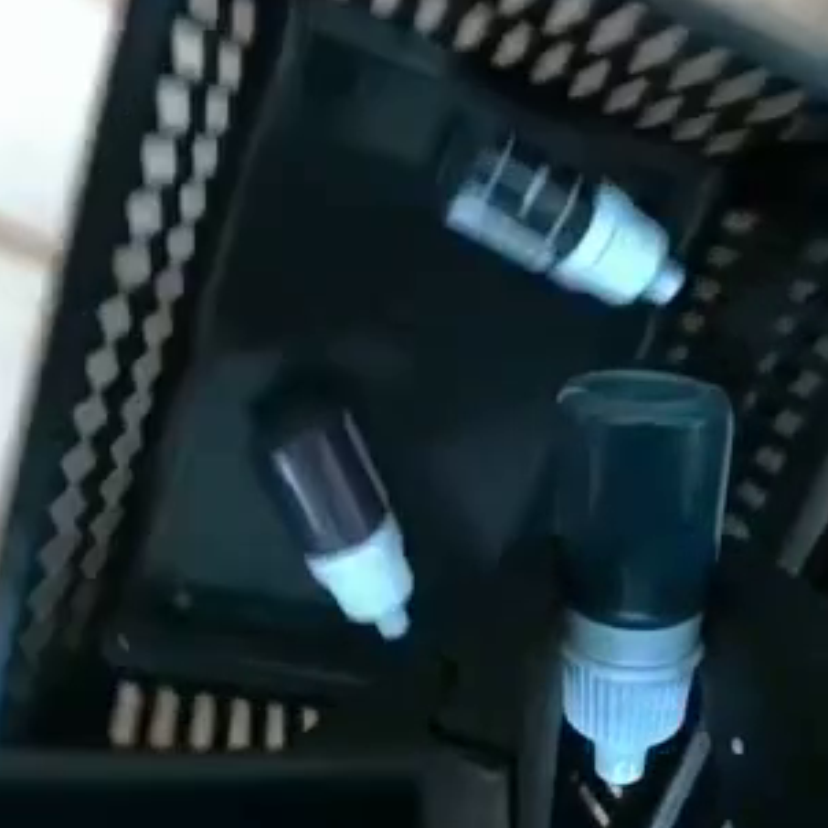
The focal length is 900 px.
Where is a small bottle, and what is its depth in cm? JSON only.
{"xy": [330, 494], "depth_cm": 15.7}
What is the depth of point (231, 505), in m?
0.169
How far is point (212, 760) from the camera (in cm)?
3.6
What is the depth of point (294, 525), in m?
0.159
